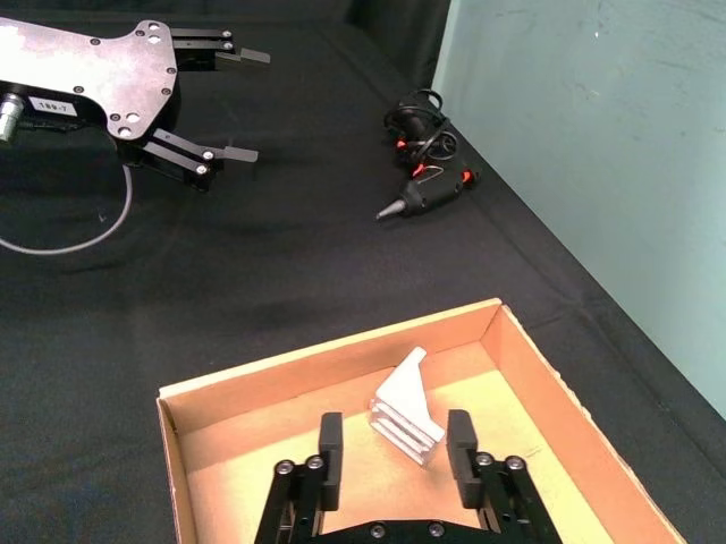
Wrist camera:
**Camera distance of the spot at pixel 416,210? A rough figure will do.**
38 centimetres

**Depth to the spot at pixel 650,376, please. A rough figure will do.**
31 centimetres

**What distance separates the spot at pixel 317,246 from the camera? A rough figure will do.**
34 centimetres

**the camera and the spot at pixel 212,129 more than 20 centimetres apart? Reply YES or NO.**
YES

